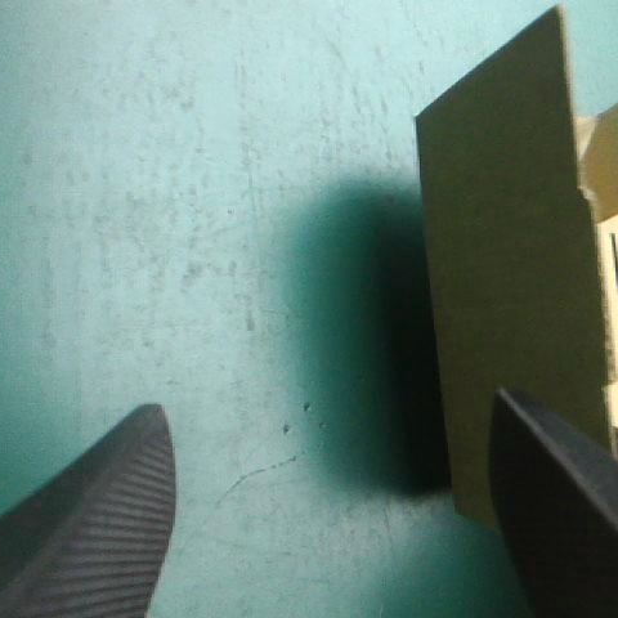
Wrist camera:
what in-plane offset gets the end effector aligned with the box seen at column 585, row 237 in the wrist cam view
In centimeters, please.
Right by 7.4 cm; up by 1.8 cm.
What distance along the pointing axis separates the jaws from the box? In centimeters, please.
7.4 cm.
